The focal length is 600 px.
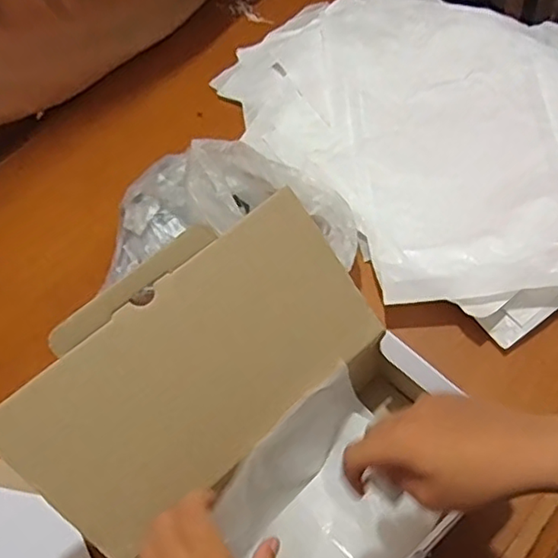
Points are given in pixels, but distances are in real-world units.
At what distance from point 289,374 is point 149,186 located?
28.1 centimetres

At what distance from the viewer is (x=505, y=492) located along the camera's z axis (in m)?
0.325

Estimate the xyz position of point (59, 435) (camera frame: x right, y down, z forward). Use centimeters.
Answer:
(-15.1, 10.8, 42.0)

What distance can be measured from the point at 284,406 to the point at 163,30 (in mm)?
619

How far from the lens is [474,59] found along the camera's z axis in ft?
2.528

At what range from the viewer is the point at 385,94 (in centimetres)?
75.7

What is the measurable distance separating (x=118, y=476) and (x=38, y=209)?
42.0 centimetres

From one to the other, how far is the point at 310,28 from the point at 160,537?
0.664 meters

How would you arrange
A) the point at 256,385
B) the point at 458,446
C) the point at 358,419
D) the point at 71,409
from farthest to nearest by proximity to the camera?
the point at 358,419, the point at 256,385, the point at 71,409, the point at 458,446

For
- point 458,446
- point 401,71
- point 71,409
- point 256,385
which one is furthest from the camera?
point 401,71

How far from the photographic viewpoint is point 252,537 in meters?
0.508

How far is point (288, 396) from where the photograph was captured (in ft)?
1.575

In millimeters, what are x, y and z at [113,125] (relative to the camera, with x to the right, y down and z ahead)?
(-207, -189, 817)

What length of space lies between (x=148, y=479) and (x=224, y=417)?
0.072 m

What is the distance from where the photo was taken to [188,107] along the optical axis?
32.46 inches

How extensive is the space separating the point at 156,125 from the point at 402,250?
37.2 cm

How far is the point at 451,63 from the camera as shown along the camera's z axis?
77.8 centimetres

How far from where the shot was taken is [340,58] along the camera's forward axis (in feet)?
2.595

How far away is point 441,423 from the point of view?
347 mm

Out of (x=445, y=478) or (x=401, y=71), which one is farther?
(x=401, y=71)

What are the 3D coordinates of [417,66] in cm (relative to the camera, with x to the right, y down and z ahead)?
(17.6, -26.3, 78.6)

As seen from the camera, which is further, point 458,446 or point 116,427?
point 116,427

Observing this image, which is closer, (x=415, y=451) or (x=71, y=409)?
(x=415, y=451)
